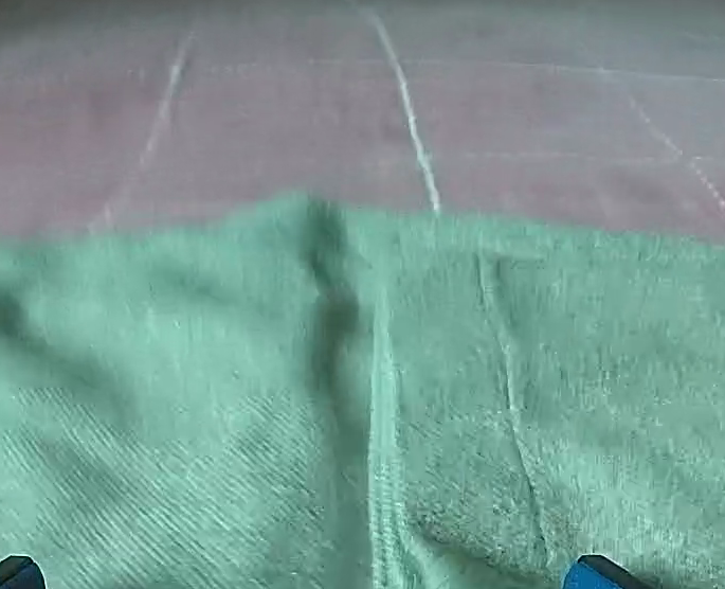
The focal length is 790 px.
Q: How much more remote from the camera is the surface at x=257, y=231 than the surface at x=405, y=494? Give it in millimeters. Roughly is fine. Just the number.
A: 115
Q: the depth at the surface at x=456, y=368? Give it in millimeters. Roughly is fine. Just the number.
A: 220
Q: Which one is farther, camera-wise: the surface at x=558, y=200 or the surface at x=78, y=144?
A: surface at x=78, y=144
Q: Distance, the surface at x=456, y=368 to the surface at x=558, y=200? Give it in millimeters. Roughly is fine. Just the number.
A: 181
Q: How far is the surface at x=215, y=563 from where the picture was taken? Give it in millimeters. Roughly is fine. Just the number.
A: 162
